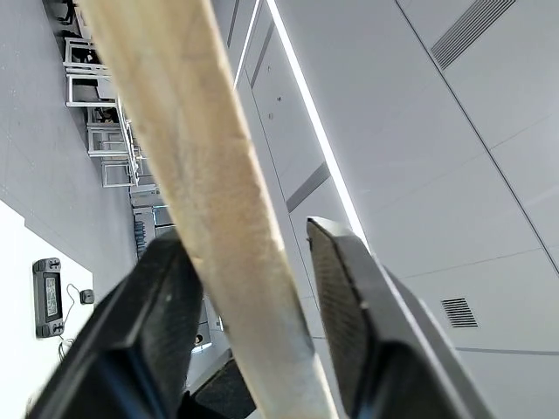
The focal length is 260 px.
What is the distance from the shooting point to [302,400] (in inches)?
3.17

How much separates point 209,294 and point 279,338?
2.4 cm

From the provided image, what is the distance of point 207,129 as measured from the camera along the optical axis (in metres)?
0.061

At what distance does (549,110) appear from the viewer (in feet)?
3.463

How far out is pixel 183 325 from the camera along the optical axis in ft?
0.242

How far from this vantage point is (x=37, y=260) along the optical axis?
65.2 cm

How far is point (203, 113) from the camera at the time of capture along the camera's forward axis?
60 millimetres

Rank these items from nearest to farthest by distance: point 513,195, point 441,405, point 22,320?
point 441,405 → point 22,320 → point 513,195

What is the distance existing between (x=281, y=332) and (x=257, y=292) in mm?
15

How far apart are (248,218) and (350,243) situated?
2.9cm

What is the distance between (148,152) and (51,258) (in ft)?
2.705

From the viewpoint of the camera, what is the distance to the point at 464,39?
128.1 centimetres

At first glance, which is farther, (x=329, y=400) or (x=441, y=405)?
(x=329, y=400)

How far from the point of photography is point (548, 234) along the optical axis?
1084 mm

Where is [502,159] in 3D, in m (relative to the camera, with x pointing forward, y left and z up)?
(1.208, -1.043, 0.265)

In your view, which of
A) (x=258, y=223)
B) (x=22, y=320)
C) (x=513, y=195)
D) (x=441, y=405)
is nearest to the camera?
(x=441, y=405)

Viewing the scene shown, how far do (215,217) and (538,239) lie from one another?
155.9cm

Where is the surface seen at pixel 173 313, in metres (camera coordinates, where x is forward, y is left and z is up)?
(0.067, 0.025, -0.024)

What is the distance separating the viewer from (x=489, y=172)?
125.6 centimetres

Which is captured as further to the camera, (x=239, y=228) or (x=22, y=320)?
(x=22, y=320)

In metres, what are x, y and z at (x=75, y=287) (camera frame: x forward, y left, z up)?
(0.826, 0.618, -0.219)

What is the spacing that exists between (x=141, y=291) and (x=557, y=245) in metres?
1.557

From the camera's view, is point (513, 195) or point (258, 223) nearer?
point (258, 223)
